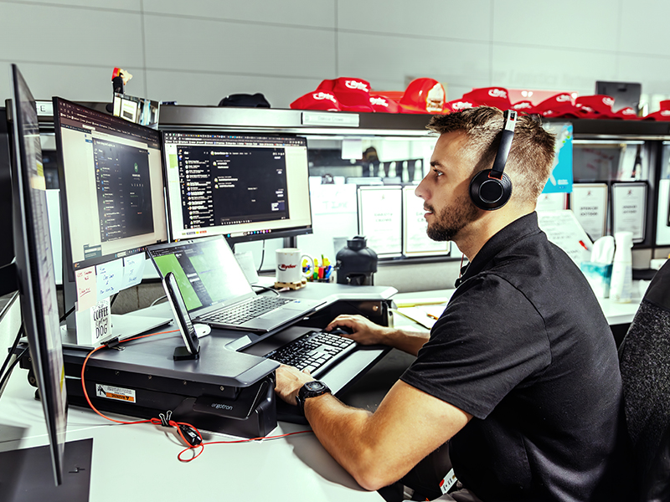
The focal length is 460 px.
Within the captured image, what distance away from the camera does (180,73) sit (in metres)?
2.19

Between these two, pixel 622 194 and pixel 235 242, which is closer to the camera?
pixel 235 242

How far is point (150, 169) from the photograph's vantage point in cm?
122

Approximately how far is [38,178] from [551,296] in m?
0.78

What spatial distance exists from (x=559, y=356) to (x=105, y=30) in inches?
88.6

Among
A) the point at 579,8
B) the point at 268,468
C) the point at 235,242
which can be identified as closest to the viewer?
the point at 268,468

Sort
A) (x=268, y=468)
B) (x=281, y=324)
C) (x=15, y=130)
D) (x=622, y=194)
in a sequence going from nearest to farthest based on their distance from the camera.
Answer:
(x=15, y=130)
(x=268, y=468)
(x=281, y=324)
(x=622, y=194)

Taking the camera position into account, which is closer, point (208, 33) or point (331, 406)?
point (331, 406)

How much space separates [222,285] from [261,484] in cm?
67

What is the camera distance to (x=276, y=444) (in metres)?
0.82

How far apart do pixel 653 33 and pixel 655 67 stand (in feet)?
0.65

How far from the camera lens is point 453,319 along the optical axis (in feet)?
2.49

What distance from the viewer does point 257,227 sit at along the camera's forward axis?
4.94 ft

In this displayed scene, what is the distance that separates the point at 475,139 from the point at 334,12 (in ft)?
5.34

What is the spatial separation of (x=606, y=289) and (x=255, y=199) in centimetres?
147

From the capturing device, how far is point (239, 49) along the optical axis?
7.34 feet

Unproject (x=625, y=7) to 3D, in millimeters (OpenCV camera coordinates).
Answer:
(1680, -1408, 2656)

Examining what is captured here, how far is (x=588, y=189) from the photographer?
6.96 ft

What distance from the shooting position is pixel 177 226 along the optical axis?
4.35 ft

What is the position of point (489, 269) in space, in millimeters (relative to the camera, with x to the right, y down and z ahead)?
(287, 35, 855)

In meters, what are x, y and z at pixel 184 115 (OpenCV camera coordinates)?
(-0.43, -0.39, 1.33)

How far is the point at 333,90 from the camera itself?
5.21 ft

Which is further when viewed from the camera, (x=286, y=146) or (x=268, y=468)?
(x=286, y=146)
